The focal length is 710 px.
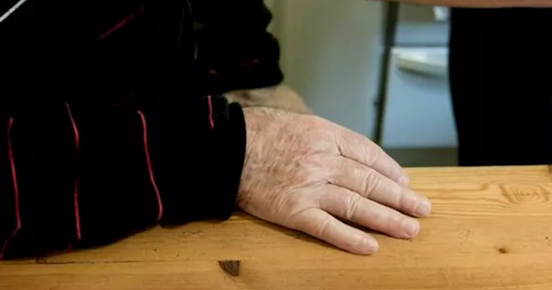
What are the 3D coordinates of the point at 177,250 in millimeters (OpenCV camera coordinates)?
(-88, 93, 644)

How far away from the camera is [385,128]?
180cm

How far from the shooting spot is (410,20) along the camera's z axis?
1550 mm

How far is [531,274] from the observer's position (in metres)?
0.62

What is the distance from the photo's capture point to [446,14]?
1.48 metres

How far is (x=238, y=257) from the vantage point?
638mm

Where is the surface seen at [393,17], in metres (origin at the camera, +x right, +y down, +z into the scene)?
(0.26, -0.28, 1.56)

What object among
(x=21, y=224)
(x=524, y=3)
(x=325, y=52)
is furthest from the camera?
(x=325, y=52)

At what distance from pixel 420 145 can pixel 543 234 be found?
1.24 metres

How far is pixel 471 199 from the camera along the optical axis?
0.70 meters

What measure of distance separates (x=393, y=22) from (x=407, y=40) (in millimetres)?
61

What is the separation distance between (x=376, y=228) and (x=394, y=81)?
1066 millimetres

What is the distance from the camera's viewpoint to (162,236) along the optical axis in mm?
656

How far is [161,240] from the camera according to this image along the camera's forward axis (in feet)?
2.14

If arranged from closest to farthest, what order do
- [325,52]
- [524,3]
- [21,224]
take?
[21,224], [524,3], [325,52]

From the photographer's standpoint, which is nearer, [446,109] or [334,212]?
[334,212]

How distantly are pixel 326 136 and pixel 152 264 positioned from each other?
22cm

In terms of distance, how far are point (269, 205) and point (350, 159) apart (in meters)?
0.10

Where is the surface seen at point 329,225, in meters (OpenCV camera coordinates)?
(0.05, 0.07, 0.65)

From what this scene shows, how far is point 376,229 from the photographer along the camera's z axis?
0.66 meters

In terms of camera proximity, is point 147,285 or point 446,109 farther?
point 446,109

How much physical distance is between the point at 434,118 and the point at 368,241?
1193mm
